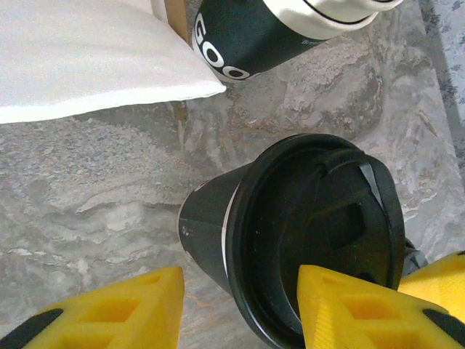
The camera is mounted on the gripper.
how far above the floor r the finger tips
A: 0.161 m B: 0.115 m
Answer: B
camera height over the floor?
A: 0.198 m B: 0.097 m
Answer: A
